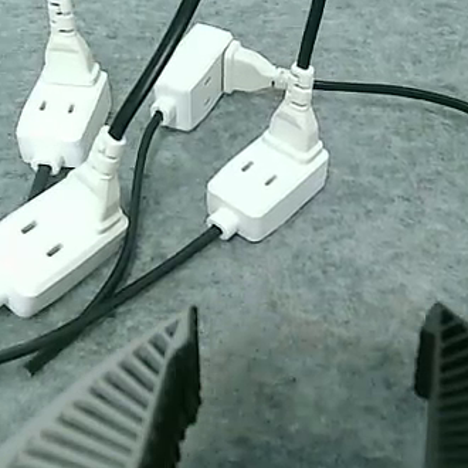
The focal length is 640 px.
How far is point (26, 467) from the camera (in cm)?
8.3
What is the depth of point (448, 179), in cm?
23.3
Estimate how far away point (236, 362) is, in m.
0.183
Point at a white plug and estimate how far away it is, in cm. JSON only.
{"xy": [70, 102], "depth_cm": 23.2}
